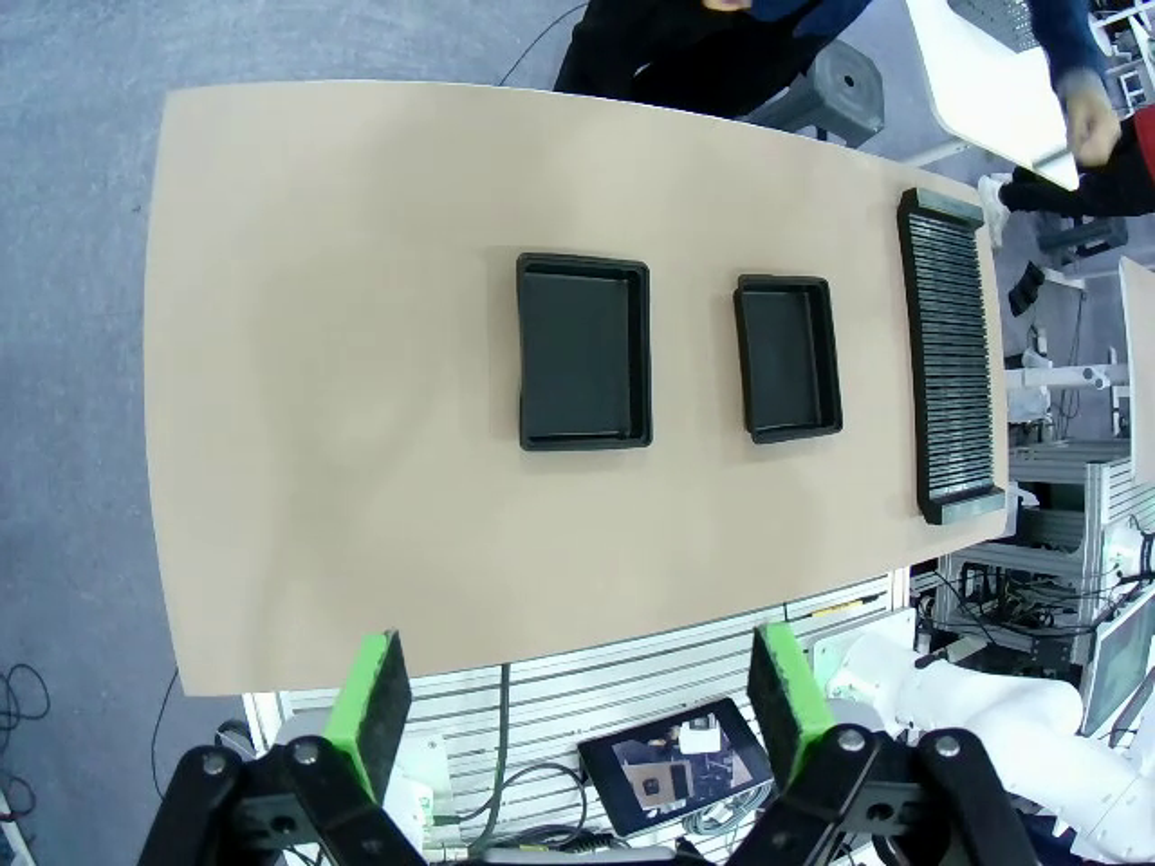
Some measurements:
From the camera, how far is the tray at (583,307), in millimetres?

656

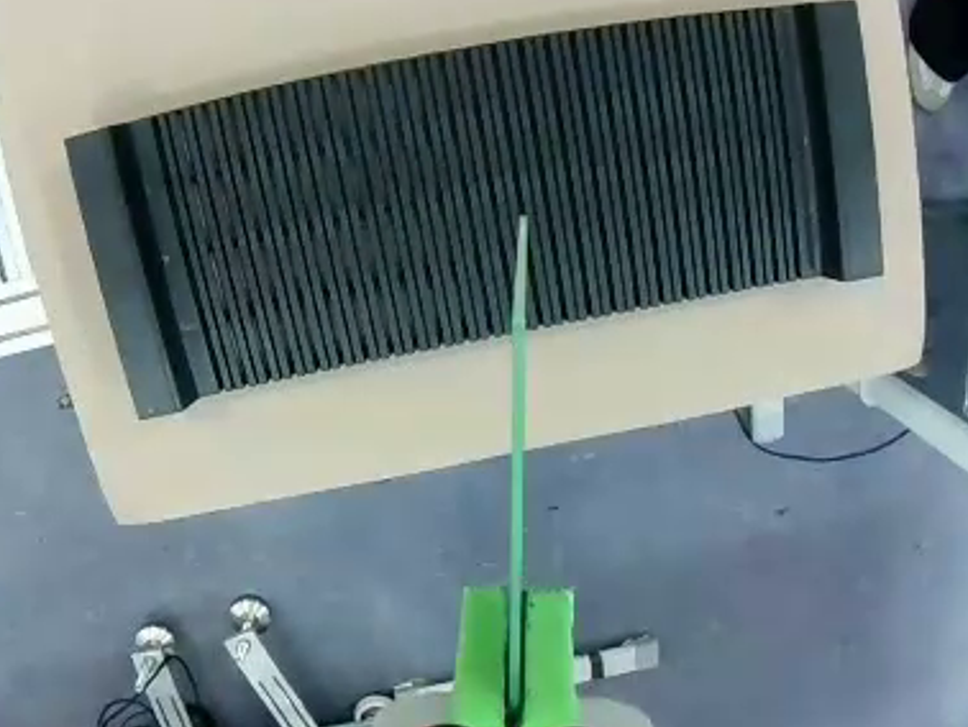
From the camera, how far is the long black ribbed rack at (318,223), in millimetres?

537

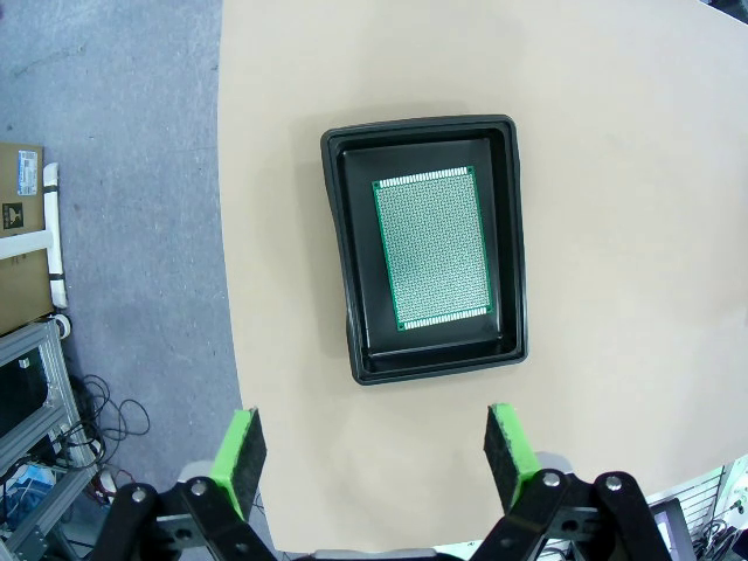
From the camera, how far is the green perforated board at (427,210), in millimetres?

319

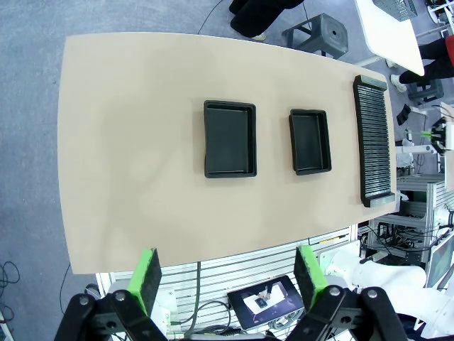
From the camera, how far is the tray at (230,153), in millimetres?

660

